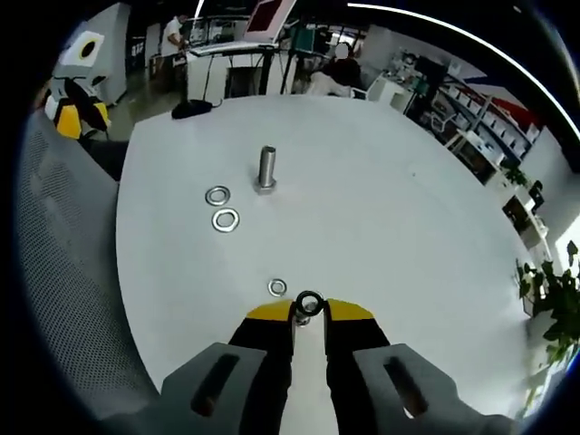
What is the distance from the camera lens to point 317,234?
0.249m

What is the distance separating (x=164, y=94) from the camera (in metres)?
2.138

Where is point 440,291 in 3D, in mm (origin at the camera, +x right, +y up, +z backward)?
(221, -121, -232)

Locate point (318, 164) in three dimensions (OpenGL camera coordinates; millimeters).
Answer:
(28, 96, -346)

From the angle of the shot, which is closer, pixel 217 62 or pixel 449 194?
pixel 449 194

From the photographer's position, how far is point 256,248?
217mm

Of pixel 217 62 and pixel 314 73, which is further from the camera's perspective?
pixel 314 73

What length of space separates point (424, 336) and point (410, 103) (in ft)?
15.362

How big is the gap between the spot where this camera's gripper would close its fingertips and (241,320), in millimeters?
95

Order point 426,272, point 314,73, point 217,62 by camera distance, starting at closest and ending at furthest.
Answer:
1. point 426,272
2. point 217,62
3. point 314,73

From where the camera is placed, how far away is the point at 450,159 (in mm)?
668

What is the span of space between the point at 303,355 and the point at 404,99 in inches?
180.70

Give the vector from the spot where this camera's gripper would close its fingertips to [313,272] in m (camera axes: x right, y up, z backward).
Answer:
(0.000, -0.010, -0.087)

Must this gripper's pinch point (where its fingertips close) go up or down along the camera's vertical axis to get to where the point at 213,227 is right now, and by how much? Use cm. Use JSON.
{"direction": "up", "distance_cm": 4.1}

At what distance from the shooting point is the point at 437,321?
0.653ft

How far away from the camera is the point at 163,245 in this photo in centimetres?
18.7

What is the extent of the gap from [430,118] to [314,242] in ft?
17.302

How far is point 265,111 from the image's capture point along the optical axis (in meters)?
0.456

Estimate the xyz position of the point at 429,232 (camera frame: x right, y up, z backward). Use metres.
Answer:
(0.240, -0.031, -0.310)

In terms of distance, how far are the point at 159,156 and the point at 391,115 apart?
0.956 m

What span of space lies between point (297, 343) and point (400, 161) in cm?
48.0

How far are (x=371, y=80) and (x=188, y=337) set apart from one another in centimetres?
289.9

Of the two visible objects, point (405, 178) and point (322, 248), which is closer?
point (322, 248)

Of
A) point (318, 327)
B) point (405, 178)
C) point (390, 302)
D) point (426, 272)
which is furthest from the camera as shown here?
point (405, 178)

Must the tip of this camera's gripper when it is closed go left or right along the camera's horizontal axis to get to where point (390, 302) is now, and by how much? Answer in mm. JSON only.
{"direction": "right", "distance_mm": 99}

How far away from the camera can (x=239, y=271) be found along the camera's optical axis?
0.195 metres

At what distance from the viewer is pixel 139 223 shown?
7.54 inches
